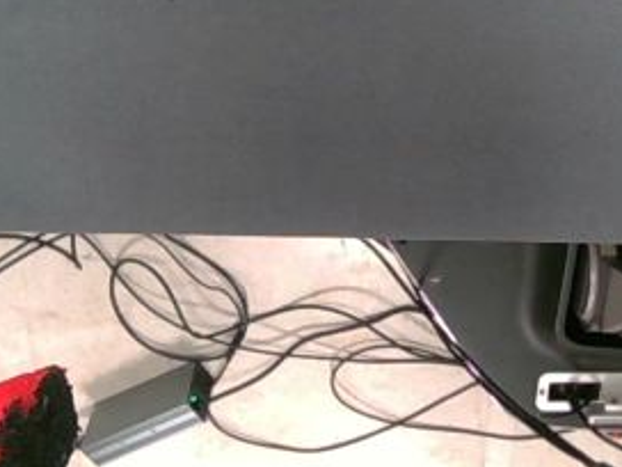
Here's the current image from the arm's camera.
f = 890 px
Q1. Give me the range from the camera to the spot at (339, 369).
A1. ~142 cm

Q2. Give me the range from the camera to the spot at (181, 30).
A2. ~20 cm

Q3. Give me the range from the camera to the spot at (28, 399).
A3. ~9 cm

Q4. Give me the range from the camera to the spot at (165, 147).
A4. ~22 cm

